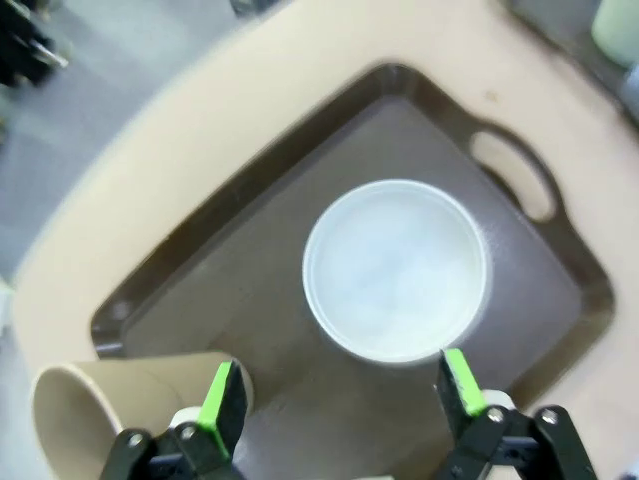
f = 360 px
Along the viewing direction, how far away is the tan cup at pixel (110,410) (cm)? Looks like 12.7 cm.
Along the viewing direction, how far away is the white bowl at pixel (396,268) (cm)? Looks like 25.7 cm.
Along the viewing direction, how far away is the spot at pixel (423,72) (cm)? Looks like 29.5 cm.
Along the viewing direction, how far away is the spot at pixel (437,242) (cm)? Looks like 24.4 cm.
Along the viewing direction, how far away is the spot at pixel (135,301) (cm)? Looks like 30.4 cm.
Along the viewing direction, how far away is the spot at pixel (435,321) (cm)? Looks like 23.2 cm.
